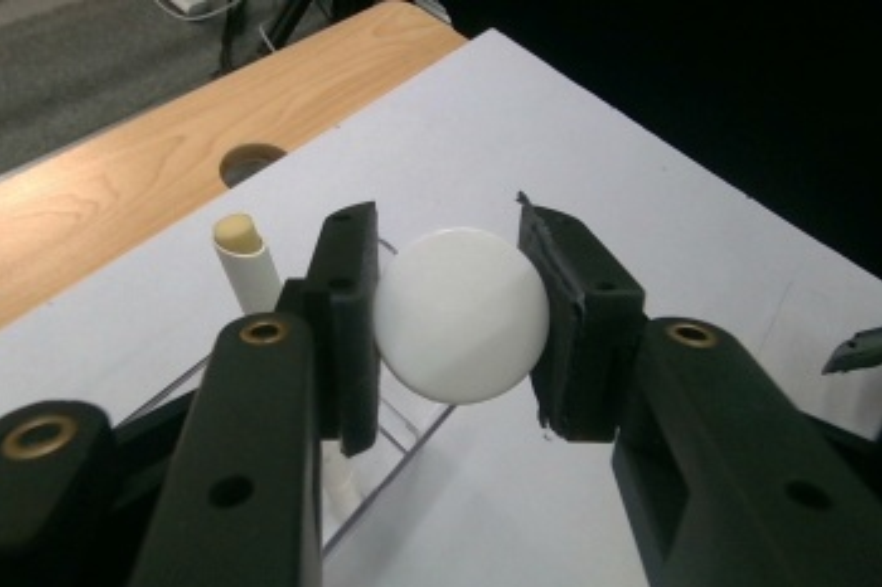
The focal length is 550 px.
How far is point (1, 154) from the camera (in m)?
1.040
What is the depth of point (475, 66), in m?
0.433
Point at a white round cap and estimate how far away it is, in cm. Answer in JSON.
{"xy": [459, 298], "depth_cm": 9.6}
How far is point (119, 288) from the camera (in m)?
0.269
